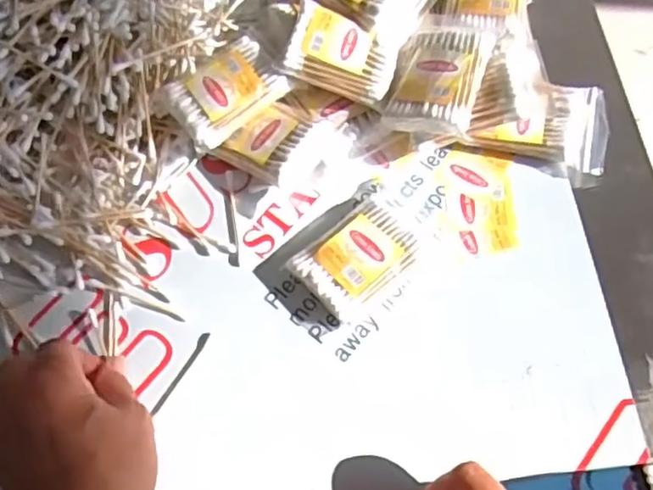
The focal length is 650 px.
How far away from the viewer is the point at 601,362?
387 millimetres

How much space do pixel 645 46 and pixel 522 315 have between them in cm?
84.1

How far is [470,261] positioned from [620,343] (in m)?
0.100

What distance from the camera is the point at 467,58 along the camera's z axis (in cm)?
42.5

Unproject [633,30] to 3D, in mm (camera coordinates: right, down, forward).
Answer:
(493, -345, 1052)

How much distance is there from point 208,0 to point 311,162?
6.41 inches

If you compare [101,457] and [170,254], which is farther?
[170,254]

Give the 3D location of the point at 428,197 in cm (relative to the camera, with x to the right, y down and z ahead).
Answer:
(6.9, -3.2, 43.9)

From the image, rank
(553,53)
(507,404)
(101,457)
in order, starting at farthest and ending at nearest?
(553,53), (507,404), (101,457)

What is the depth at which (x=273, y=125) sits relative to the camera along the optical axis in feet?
1.454

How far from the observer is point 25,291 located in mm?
428

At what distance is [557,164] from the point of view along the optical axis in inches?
17.28

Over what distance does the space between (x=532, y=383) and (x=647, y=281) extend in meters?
0.097

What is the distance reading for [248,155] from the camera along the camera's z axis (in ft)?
1.440

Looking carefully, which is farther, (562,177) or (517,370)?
(562,177)

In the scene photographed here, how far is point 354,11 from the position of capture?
1.478ft

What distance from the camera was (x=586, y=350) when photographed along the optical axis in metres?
0.391

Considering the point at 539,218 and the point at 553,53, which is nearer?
the point at 539,218

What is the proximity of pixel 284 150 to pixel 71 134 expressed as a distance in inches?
5.89

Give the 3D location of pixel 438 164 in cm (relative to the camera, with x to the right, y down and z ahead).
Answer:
(7.6, -5.5, 44.8)

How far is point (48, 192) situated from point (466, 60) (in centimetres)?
29.1

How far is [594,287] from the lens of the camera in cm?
40.3

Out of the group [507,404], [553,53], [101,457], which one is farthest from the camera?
[553,53]
